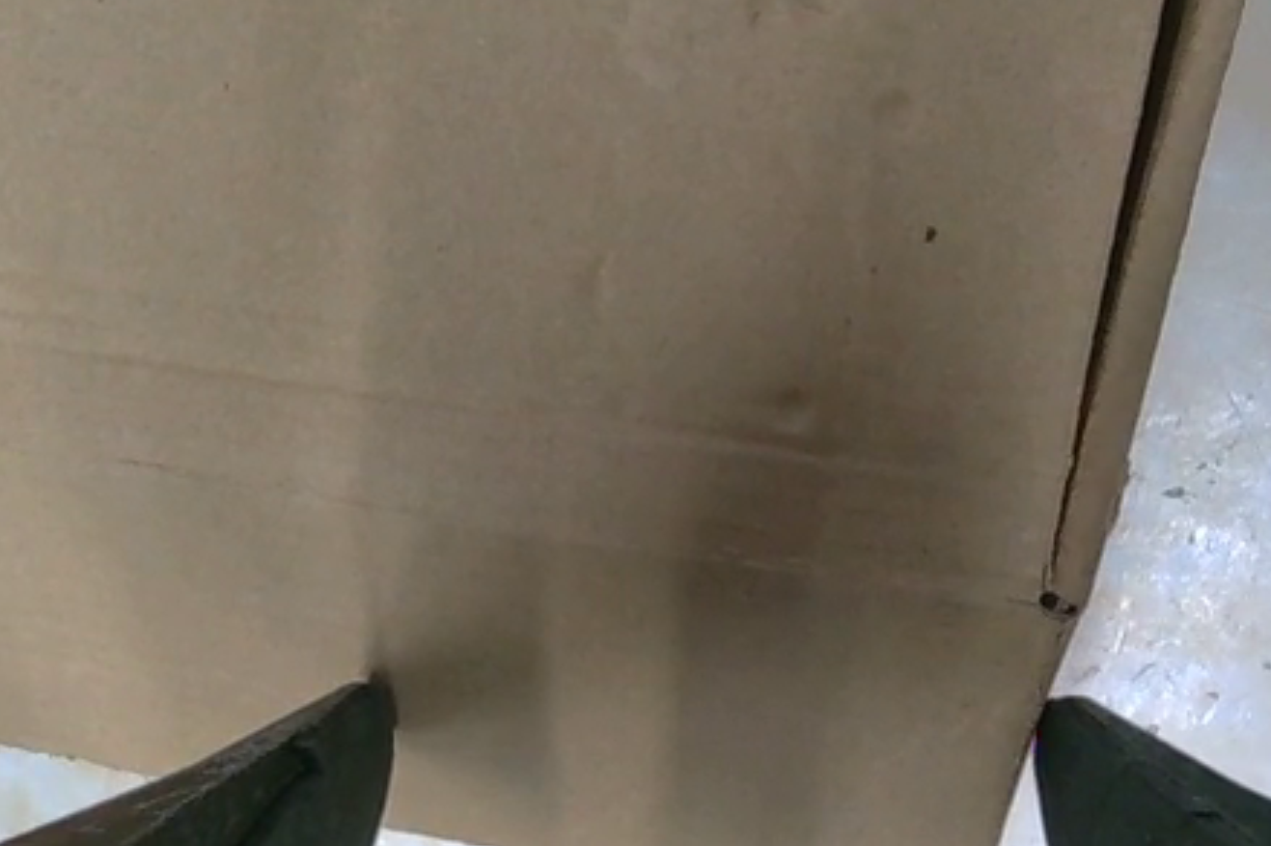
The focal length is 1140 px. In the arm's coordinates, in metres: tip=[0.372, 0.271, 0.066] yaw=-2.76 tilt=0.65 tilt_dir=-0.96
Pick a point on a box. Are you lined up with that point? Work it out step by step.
Box: pixel (586, 305)
Where the gripper would land if it went straight down: (701, 731)
Gap right in the picture ≈ -0.011 m
Gap up in the picture ≈ 0.054 m
Picture right, in the arm's axes = (cos(yaw), sin(yaw)) = (cos(-2.76), sin(-2.76)) = (-0.928, -0.372)
Picture up, in the arm's axes = (-sin(yaw), cos(yaw)) = (0.372, -0.928)
Move = gap right * picture right + gap up * picture up = -0.011 * (-0.928, -0.372) + 0.054 * (0.372, -0.928) = (0.030, -0.046) m
New position = tip + move = (0.372, 0.271) + (0.030, -0.046) = (0.402, 0.225) m
Distance to move = sqrt(0.030^2 + (-0.046)^2) = 0.055 m
Lined up (within 0.02 m)? 0.055 >= 0.02, so no
